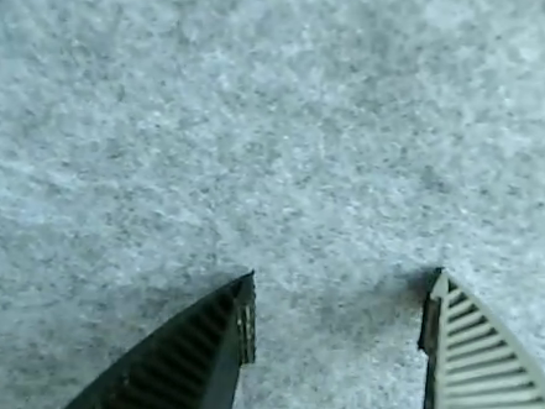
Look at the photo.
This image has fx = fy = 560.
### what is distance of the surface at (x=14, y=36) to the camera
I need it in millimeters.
roughly 100 mm

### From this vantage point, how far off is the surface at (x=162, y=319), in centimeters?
roughly 12.8 cm

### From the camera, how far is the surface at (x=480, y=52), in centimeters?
roughly 10.0 cm

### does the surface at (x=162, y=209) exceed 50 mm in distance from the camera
yes

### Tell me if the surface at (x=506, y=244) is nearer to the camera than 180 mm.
yes

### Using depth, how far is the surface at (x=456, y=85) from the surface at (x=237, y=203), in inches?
roughly 1.9 in

